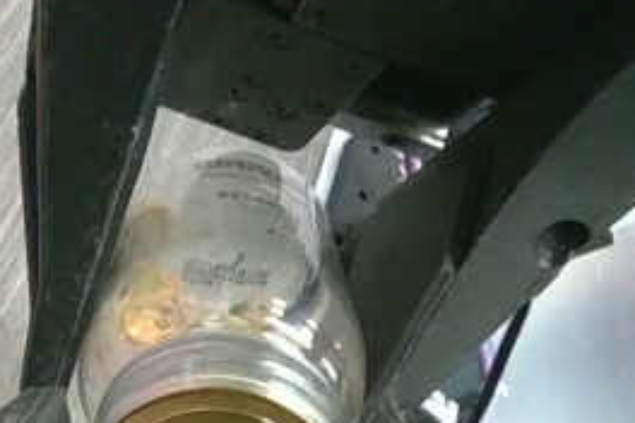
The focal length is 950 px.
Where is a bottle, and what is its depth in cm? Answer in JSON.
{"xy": [220, 359], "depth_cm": 13.3}
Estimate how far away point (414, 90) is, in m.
0.186
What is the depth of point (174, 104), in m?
0.195
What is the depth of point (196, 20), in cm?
16.4
